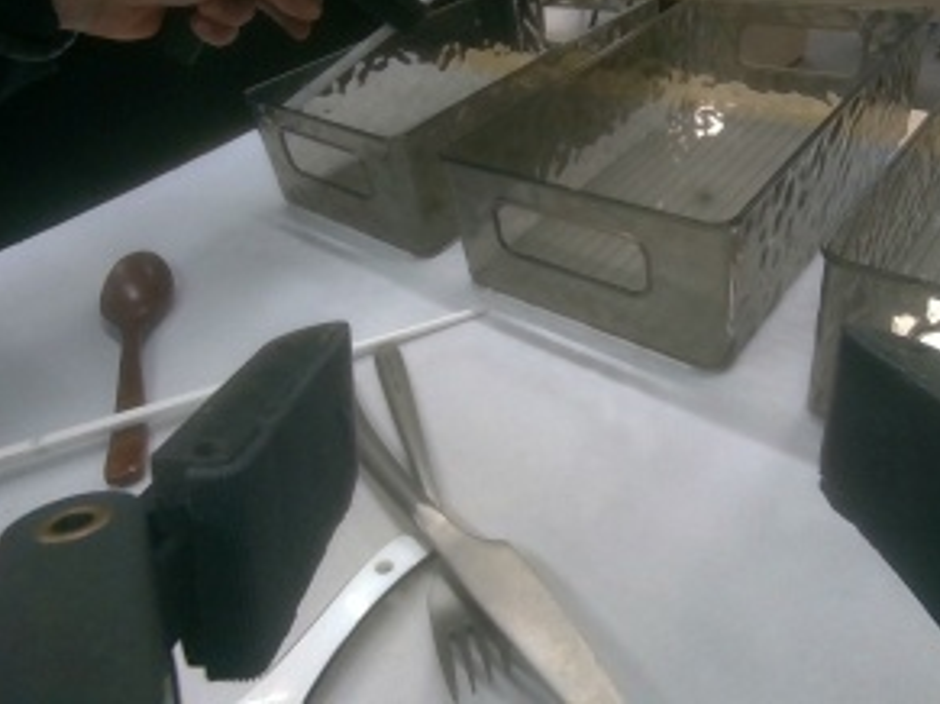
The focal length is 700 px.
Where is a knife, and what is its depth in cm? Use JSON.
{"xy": [495, 579], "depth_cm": 22.7}
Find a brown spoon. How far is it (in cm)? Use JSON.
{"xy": [134, 298], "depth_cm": 39.1}
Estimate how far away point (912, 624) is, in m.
0.211
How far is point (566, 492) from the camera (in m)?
0.268
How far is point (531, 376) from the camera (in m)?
0.319
